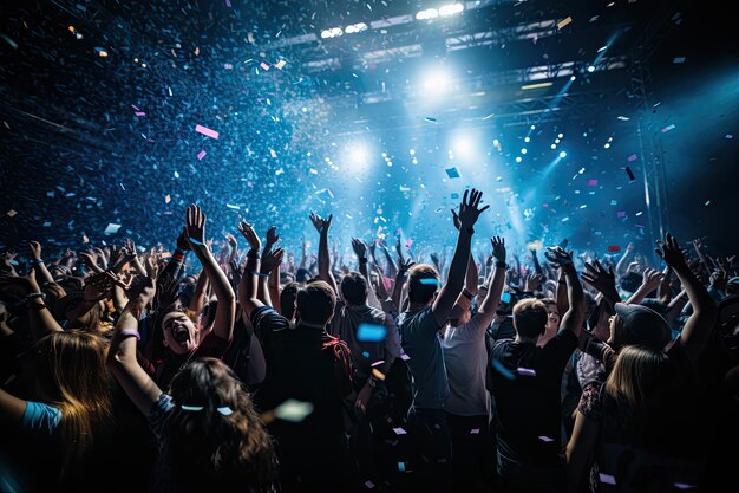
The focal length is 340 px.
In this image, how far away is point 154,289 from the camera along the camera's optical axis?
1.84 m

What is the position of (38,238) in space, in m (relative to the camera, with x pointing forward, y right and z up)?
(9.02, -8.84, 0.22)

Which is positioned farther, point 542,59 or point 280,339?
point 542,59

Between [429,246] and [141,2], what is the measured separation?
52.1 feet

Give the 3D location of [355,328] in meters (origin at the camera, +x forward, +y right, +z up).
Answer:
(2.80, -0.11, -0.68)

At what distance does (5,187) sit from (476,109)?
15053 mm

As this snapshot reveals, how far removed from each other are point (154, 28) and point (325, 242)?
9022mm

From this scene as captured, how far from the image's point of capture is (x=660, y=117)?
30.6ft

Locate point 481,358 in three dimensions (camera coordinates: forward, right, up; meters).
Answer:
(2.65, 0.88, -0.88)

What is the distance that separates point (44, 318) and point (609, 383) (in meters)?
3.17

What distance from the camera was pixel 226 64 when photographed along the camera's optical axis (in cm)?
1109

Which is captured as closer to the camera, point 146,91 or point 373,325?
point 373,325

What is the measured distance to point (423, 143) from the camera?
17.5 meters

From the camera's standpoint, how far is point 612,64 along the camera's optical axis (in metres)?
12.0

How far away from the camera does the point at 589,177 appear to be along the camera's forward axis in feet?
46.2

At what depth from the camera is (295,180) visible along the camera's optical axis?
18.4 m

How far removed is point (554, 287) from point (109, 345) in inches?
215

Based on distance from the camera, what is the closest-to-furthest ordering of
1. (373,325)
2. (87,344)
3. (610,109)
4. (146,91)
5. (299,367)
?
(87,344) < (299,367) < (373,325) < (146,91) < (610,109)

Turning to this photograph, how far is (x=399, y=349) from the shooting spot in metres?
2.74

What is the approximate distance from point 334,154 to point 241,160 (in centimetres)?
549

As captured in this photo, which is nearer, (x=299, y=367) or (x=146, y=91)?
(x=299, y=367)

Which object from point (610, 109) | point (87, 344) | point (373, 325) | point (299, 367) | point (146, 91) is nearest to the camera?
point (87, 344)

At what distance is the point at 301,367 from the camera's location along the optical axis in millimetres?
1912
